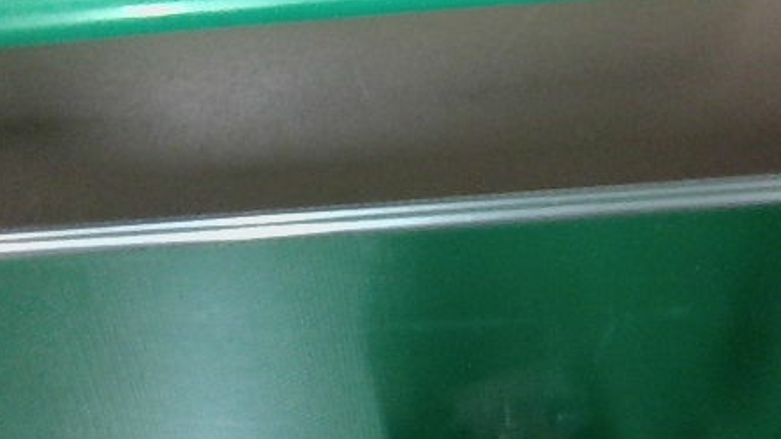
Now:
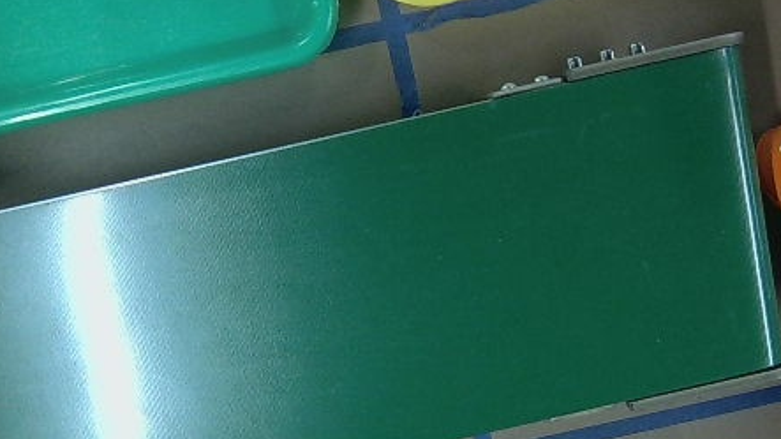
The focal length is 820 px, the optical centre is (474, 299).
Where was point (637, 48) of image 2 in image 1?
out of view
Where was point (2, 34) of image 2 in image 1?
out of view
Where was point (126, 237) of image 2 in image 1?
[307, 354]
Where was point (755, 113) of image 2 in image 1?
out of view
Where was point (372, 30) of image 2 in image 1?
out of view
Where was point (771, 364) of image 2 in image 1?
out of view
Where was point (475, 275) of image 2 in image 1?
out of view
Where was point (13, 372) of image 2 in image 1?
out of view
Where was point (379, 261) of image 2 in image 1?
out of view
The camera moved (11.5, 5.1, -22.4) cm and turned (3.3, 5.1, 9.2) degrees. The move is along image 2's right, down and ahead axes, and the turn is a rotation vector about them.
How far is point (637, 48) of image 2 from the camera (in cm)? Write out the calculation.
In image 1: out of view, so can't triangulate
Depth by eye ≈ 36.3 cm
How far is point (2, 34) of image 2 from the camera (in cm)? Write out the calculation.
In image 1: out of view, so can't triangulate
Depth by eye ≈ 40.4 cm
